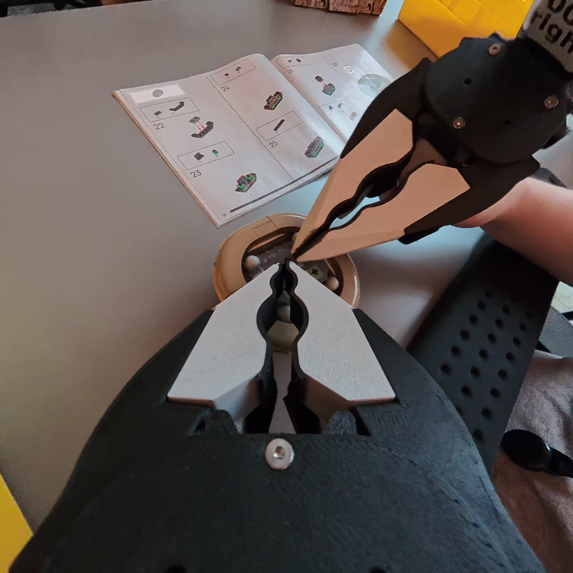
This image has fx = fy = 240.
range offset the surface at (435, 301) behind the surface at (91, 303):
3 in
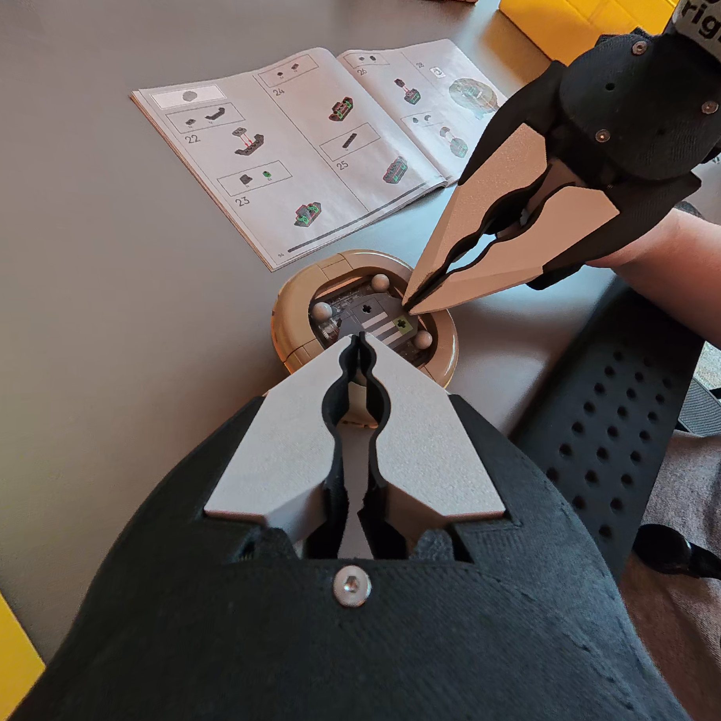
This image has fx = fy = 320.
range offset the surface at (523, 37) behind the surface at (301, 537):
16 in
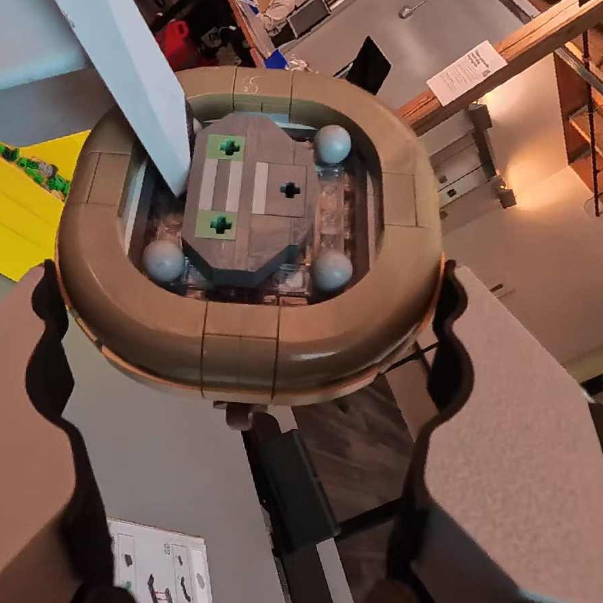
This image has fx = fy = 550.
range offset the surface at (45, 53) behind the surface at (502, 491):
2 in
